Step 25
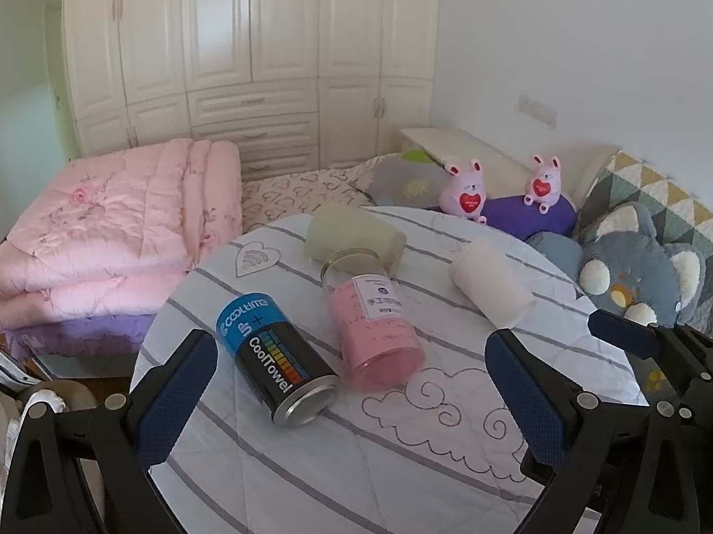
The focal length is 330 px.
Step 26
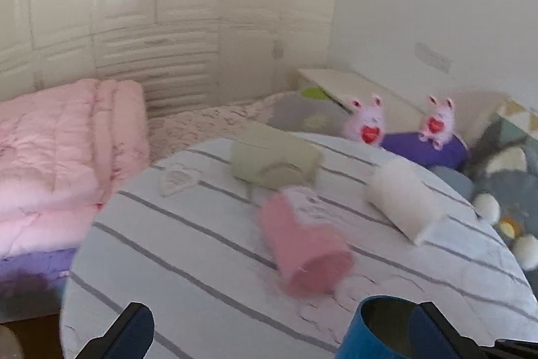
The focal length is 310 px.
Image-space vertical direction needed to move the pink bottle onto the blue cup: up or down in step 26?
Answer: Down.
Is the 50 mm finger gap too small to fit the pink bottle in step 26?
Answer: Yep.
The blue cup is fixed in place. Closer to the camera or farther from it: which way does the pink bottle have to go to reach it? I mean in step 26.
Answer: Closer.
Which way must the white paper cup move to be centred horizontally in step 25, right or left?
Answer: Left.
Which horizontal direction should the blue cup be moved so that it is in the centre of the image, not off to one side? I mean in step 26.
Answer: Left.
